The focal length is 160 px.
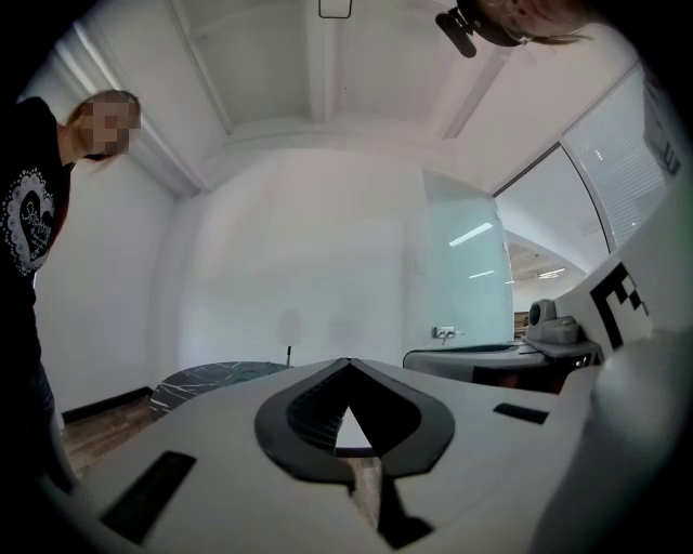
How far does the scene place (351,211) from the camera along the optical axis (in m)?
1.17

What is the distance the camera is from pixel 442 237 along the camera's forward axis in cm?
115.9

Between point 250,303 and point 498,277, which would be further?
point 498,277

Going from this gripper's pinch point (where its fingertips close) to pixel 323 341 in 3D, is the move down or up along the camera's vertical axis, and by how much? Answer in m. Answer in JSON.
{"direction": "down", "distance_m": 0.342}

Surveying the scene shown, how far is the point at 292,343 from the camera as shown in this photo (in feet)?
2.34

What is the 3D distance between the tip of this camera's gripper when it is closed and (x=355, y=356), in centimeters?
98.7

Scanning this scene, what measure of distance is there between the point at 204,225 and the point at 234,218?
31.0cm

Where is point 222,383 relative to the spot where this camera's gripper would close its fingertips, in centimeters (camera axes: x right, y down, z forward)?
(-56.8, 41.8, 44.7)

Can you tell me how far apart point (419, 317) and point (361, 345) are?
1.464 ft

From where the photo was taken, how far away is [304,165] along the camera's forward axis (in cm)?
123.5

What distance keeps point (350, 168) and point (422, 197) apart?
2.184 ft

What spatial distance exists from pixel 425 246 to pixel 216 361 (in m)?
1.76

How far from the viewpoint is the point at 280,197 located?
116.1 cm

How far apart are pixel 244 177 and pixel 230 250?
2.328 ft

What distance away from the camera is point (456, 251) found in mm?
1155

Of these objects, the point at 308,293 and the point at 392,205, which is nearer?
the point at 308,293

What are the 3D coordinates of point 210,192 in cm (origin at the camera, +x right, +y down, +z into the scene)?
(-126.0, -81.2, 114.6)

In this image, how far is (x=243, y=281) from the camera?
103.0 centimetres

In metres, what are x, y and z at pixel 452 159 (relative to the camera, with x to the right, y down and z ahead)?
(1.121, -1.280, 1.328)

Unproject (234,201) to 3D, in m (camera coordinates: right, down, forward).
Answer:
(-0.941, -0.654, 1.137)

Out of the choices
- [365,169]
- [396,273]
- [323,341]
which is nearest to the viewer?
[323,341]

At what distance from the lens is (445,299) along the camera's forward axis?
1090mm

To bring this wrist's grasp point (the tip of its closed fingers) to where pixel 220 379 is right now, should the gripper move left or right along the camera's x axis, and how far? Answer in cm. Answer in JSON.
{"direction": "left", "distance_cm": 60.6}

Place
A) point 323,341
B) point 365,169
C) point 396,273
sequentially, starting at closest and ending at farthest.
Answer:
point 323,341
point 396,273
point 365,169

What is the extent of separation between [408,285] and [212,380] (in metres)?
1.26

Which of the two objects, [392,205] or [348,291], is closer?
[348,291]

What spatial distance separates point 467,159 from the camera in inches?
53.17
